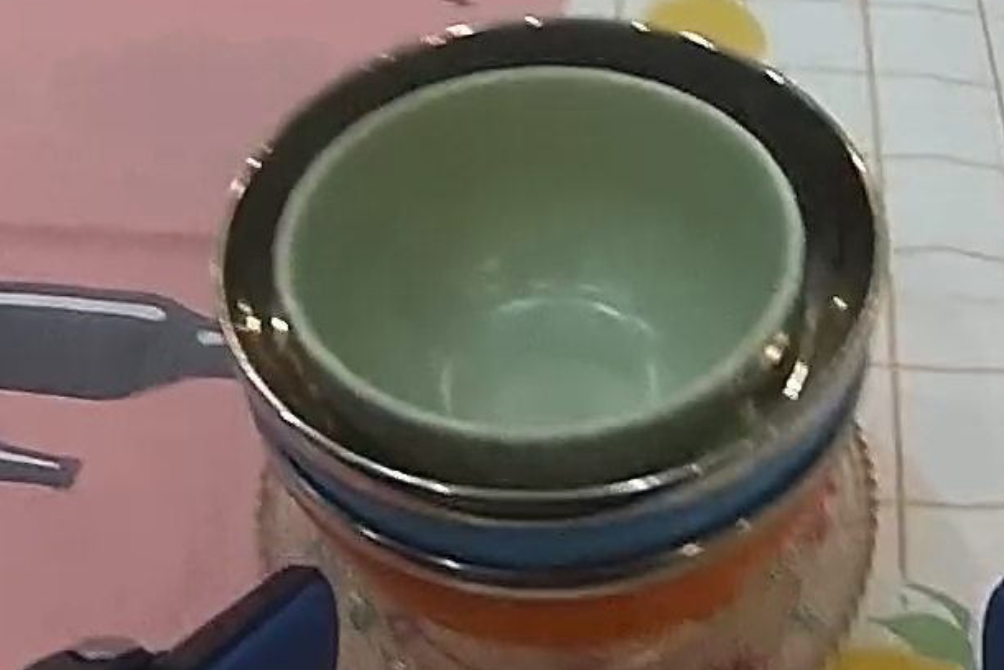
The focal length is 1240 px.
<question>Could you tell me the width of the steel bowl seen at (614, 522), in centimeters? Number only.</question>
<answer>12.5</answer>
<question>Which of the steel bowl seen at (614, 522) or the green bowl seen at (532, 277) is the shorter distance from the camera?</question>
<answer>steel bowl</answer>
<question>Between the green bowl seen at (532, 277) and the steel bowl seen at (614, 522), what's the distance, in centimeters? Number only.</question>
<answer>8.5</answer>
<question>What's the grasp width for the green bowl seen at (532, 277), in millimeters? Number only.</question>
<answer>99</answer>
